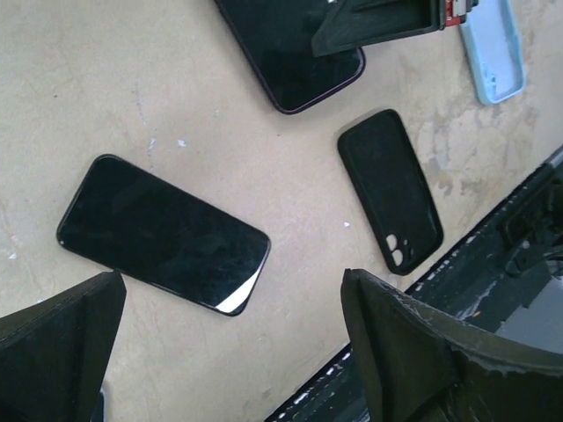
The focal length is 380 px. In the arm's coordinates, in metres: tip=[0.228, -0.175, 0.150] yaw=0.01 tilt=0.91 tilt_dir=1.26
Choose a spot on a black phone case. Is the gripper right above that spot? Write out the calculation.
Black phone case: at (378, 157)
Going straight down, the gripper lands at: (169, 251)
Error right in the image ≈ 0.195 m
Error up in the image ≈ 0.084 m
Image right, in the arm's axes = (cos(yaw), sin(yaw)) = (cos(0.01), sin(0.01)) = (1.000, 0.010)
Image up, in the arm's axes = (-sin(yaw), cos(yaw)) = (-0.010, 1.000)
Move = error right * image right + error up * image up = 0.195 * (1.000, 0.010) + 0.084 * (-0.010, 1.000) = (0.194, 0.086) m
Target = tip + move = (0.228, -0.175) + (0.194, 0.086) = (0.422, -0.089) m
Length of the move = sqrt(0.194^2 + 0.086^2) = 0.212 m
Lined up (within 0.02 m)? 0.212 >= 0.02, so no
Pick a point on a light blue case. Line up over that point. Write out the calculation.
Light blue case: at (490, 34)
Going straight down, the gripper lands at: (169, 251)
Error right in the image ≈ 0.353 m
Error up in the image ≈ 0.234 m
Image right, in the arm's axes = (cos(yaw), sin(yaw)) = (cos(0.01), sin(0.01)) = (1.000, 0.010)
Image up, in the arm's axes = (-sin(yaw), cos(yaw)) = (-0.010, 1.000)
Move = error right * image right + error up * image up = 0.353 * (1.000, 0.010) + 0.234 * (-0.010, 1.000) = (0.351, 0.238) m
Target = tip + move = (0.228, -0.175) + (0.351, 0.238) = (0.579, 0.063) m
Length of the move = sqrt(0.351^2 + 0.238^2) = 0.424 m
Already lined up (within 0.02 m)? 0.424 >= 0.02, so no
